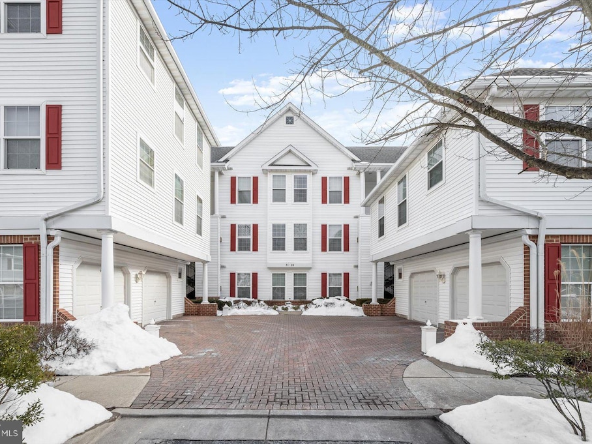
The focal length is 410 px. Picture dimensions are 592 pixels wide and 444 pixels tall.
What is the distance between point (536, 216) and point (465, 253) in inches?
133

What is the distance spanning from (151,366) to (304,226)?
16856 mm

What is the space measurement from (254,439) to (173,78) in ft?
43.8

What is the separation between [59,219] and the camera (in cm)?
928

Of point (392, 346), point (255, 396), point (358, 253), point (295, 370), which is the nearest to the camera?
point (255, 396)

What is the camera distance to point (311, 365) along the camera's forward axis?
8857 mm

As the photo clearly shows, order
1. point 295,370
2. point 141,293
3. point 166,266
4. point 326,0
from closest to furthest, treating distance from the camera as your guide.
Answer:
point 326,0 → point 295,370 → point 141,293 → point 166,266

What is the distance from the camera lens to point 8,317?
9.23m

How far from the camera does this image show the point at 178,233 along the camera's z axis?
15.4 meters

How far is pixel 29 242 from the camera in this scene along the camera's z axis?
30.2 ft

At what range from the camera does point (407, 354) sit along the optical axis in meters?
10.1

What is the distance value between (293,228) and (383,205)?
6.02m

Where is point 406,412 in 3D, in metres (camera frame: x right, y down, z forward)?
(1.55, 2.68, 5.83)

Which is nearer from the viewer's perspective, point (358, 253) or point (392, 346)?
point (392, 346)

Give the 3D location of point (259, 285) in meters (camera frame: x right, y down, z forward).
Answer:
(-2.19, 3.79, 24.32)

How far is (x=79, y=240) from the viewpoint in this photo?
33.9 ft

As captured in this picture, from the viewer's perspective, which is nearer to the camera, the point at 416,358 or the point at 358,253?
the point at 416,358

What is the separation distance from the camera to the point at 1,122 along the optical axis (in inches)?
368

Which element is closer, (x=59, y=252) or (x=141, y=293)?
(x=59, y=252)

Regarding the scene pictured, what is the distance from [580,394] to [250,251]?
19.4 meters

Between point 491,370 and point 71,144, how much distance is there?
406 inches

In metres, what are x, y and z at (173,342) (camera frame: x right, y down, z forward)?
(-3.45, 3.40, 11.50)

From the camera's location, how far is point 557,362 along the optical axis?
15.1ft
